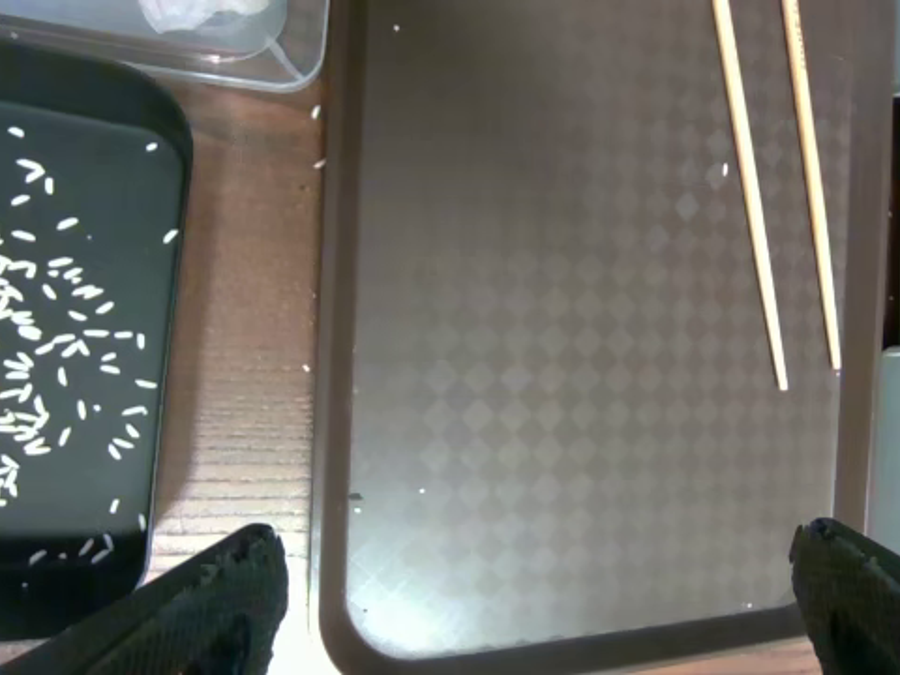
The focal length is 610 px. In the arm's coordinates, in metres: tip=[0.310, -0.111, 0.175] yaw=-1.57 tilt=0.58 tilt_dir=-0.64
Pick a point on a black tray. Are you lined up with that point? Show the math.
Black tray: pixel (70, 113)
Spot straight below the gripper: (380, 413)
Error right in the picture: about -0.113 m
Error up in the picture: about 0.114 m
Picture right, in the arm's axes = (cos(yaw), sin(yaw)) = (cos(-1.57), sin(-1.57)) = (0.001, -1.000)
Picture up, in the arm's axes = (-sin(yaw), cos(yaw)) = (1.000, 0.001)
Move = error right * picture right + error up * picture up = -0.113 * (0.001, -1.000) + 0.114 * (1.000, 0.001) = (0.114, 0.113) m
New position = tip + move = (0.310, -0.111) + (0.114, 0.113) = (0.424, 0.002) m
Distance to move = sqrt(0.114^2 + 0.113^2) = 0.161 m
Lined up (within 0.02 m)? 0.161 >= 0.02, so no
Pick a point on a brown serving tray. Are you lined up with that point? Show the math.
Brown serving tray: pixel (574, 467)
Spot straight below the gripper: (380, 413)
Error right in the picture: about 0.092 m
Error up in the picture: about -0.029 m
Picture right, in the arm's axes = (cos(yaw), sin(yaw)) = (cos(-1.57), sin(-1.57)) = (0.001, -1.000)
Picture up, in the arm's axes = (-sin(yaw), cos(yaw)) = (1.000, 0.001)
Move = error right * picture right + error up * picture up = 0.092 * (0.001, -1.000) + (-0.029) * (1.000, 0.001) = (-0.029, -0.092) m
New position = tip + move = (0.310, -0.111) + (-0.029, -0.092) = (0.281, -0.203) m
Distance to move = sqrt((-0.029)^2 + (-0.092)^2) = 0.096 m
Lined up (within 0.02 m)? 0.096 >= 0.02, so no
